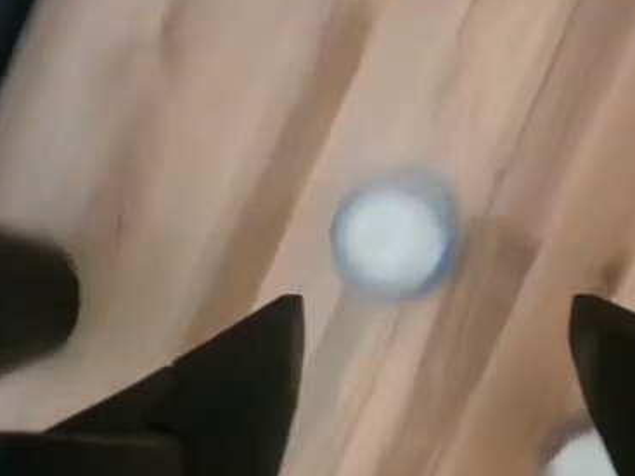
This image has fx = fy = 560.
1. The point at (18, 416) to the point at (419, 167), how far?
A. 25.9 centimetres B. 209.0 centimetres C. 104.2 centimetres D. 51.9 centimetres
A. 25.9 centimetres
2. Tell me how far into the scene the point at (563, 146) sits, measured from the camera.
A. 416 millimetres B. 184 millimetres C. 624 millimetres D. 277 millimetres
D. 277 millimetres
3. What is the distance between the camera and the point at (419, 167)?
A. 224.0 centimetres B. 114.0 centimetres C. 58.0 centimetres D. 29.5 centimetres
D. 29.5 centimetres
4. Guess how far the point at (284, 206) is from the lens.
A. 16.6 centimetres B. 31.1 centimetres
B. 31.1 centimetres
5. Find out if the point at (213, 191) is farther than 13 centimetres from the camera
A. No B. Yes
B. Yes
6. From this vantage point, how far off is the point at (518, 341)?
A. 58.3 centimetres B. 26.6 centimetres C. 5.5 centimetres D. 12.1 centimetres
B. 26.6 centimetres
